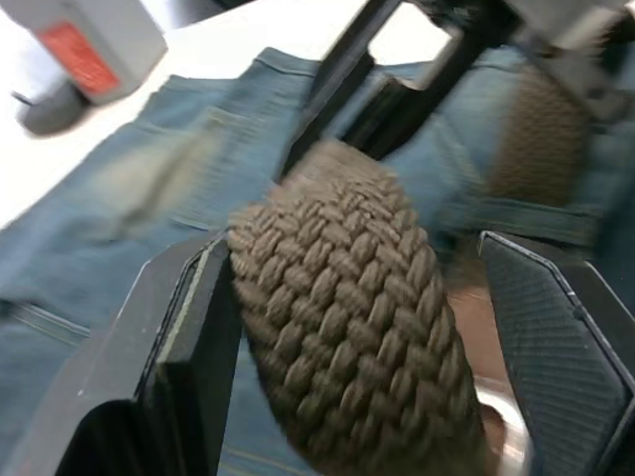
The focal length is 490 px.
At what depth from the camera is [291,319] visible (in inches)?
3.03

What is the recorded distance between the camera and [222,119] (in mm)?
430

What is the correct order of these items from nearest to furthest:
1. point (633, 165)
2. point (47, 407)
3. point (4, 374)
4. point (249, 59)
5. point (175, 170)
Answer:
point (47, 407) → point (633, 165) → point (4, 374) → point (175, 170) → point (249, 59)

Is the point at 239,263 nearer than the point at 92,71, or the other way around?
the point at 239,263

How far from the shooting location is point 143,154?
0.473m

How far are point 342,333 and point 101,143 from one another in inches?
21.50

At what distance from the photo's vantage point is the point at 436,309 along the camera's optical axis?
7.3 centimetres

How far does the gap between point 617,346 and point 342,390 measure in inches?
1.46

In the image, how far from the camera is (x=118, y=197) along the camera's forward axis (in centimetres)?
42.8

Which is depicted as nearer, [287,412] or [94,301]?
[287,412]

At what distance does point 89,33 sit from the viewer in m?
0.588

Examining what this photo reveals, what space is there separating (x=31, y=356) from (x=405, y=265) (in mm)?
320

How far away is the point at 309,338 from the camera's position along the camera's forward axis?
76 mm

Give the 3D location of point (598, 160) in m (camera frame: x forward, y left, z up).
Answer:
(0.213, -0.128, 0.035)

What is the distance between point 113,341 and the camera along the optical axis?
0.062m

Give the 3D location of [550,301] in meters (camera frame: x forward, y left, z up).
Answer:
(0.071, -0.035, -0.010)

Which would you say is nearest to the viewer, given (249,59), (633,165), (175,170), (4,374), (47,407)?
(47,407)

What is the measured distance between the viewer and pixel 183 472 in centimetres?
6.6

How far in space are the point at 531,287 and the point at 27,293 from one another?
0.381m

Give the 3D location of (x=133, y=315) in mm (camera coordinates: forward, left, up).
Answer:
(66, 24, -10)

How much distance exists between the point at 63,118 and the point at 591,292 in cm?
72.0

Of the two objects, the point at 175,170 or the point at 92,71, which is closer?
the point at 175,170
